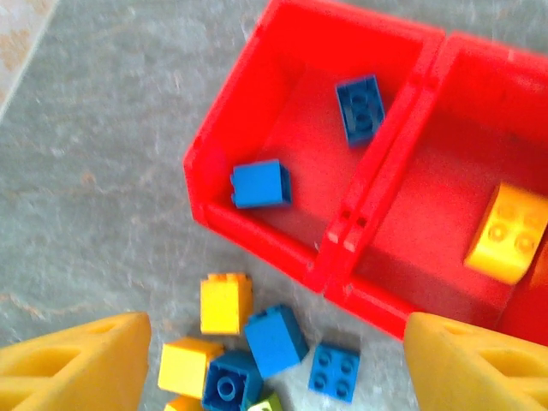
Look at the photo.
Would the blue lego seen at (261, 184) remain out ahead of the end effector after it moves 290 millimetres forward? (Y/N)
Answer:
N
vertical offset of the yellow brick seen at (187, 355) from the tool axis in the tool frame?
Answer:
Go 146 millimetres down.
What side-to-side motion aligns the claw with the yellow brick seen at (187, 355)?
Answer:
70 millimetres left or so.
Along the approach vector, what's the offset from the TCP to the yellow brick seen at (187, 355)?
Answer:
111 millimetres.
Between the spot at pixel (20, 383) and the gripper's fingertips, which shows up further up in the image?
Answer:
In the image, the gripper's fingertips appear further up.
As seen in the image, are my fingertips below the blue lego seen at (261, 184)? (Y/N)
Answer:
Y.
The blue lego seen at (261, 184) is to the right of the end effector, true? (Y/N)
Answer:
N
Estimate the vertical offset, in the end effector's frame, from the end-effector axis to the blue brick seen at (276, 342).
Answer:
Move the gripper 122 millimetres down.
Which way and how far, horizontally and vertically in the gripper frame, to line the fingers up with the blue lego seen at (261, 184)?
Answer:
It's 13 millimetres left and 29 millimetres down.
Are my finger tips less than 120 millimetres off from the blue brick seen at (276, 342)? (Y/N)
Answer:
N
